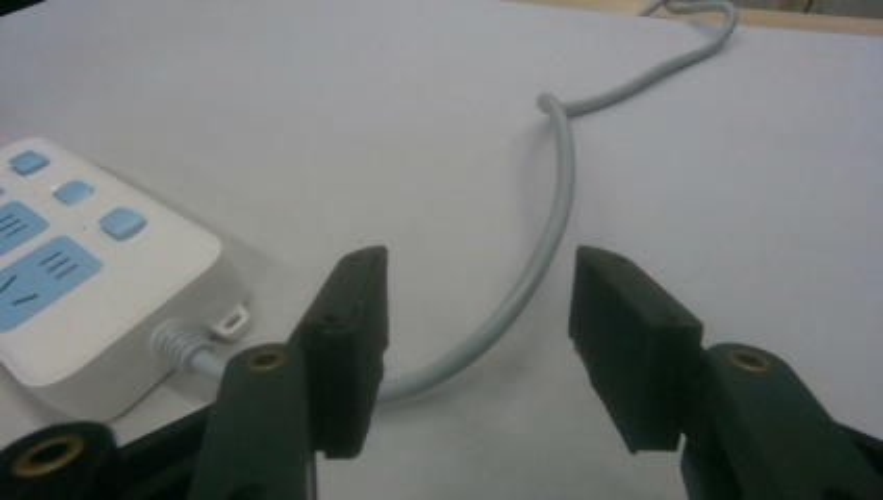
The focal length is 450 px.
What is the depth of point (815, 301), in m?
0.17
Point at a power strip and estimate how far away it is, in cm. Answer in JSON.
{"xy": [115, 269], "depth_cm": 16.1}
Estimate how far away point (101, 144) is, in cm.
27.7
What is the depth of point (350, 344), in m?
0.07
